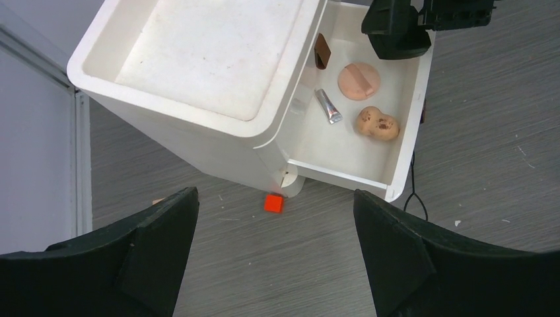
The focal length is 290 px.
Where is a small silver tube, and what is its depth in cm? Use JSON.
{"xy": [335, 117], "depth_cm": 40.3}
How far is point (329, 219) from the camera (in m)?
0.45
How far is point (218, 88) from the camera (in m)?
0.27
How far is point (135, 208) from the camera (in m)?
0.51
